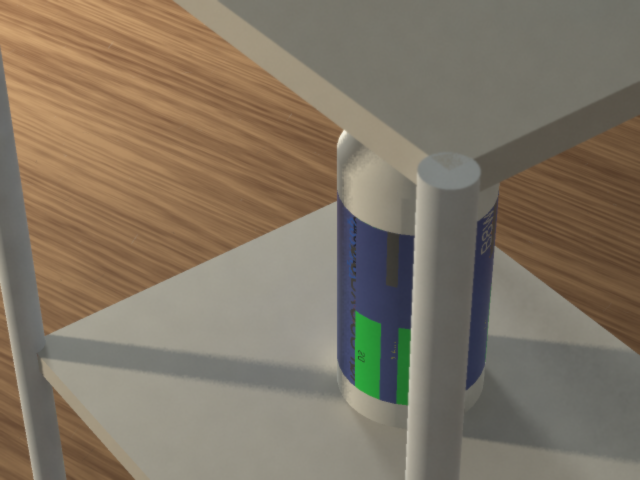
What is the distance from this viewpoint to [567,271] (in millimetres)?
1287

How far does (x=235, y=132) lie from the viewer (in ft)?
4.72

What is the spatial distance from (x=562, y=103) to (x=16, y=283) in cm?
37.3

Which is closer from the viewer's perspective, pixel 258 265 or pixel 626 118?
pixel 626 118

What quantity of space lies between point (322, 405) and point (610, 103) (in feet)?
1.08

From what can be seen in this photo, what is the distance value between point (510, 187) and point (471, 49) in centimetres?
90.5

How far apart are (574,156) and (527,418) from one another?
685 millimetres

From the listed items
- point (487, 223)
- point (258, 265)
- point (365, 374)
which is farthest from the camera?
point (258, 265)

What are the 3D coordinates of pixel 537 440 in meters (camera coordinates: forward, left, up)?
(0.740, -0.099, -0.091)

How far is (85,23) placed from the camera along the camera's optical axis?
158.2cm

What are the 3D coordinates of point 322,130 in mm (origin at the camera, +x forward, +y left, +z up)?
(1439, -2, 97)

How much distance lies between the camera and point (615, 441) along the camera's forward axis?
739 millimetres

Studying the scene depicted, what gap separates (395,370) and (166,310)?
142mm

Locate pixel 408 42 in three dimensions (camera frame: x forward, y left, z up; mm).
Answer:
(479, -26, 58)

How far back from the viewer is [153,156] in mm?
1411

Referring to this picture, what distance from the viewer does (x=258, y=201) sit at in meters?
1.36

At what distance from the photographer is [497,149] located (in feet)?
1.44

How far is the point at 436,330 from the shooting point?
17.88 inches

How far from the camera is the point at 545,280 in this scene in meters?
1.28

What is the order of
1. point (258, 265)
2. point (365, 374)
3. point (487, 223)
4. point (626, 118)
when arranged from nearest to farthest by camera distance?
point (626, 118)
point (487, 223)
point (365, 374)
point (258, 265)

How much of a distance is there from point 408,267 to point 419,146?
0.25 metres
